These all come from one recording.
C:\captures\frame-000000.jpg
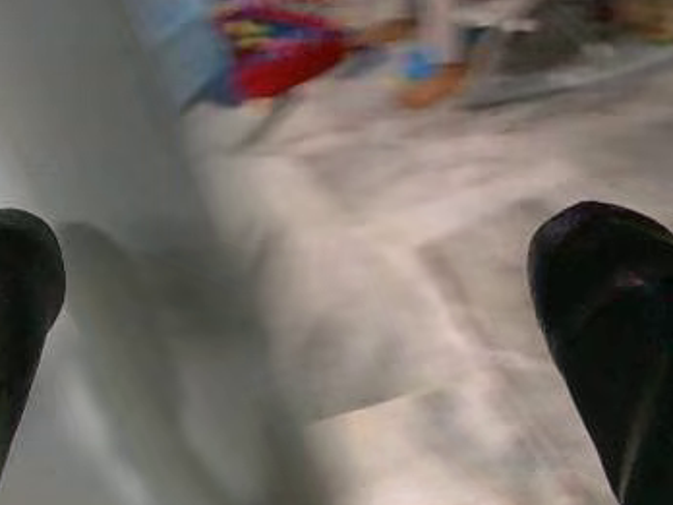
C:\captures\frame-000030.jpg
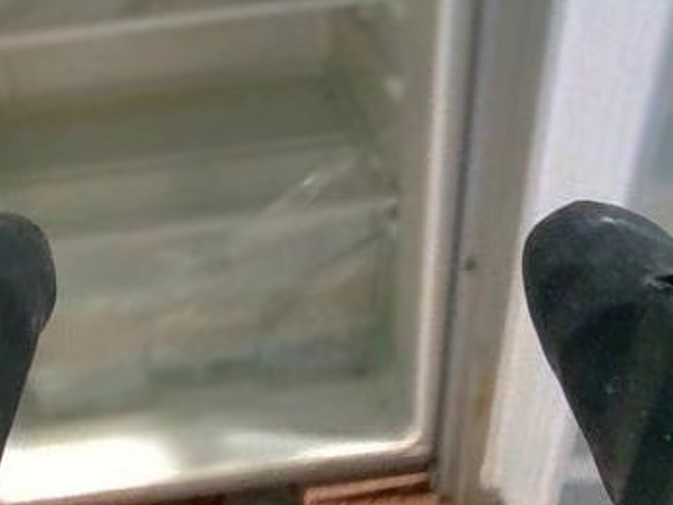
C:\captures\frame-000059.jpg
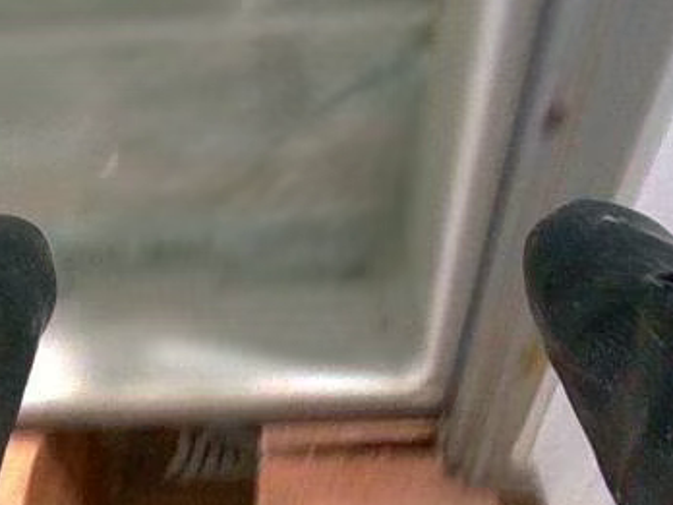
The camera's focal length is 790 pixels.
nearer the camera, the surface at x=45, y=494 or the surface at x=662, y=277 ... the surface at x=662, y=277
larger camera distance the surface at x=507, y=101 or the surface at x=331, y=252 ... the surface at x=331, y=252
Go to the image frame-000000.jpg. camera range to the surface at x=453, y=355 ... 1.129 m
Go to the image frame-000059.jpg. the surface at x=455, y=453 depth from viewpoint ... 0.496 m
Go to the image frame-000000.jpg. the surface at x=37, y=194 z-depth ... 0.110 m
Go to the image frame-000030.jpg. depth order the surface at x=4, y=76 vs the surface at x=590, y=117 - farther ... the surface at x=4, y=76
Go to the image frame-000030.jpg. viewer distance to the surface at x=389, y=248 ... 0.706 m
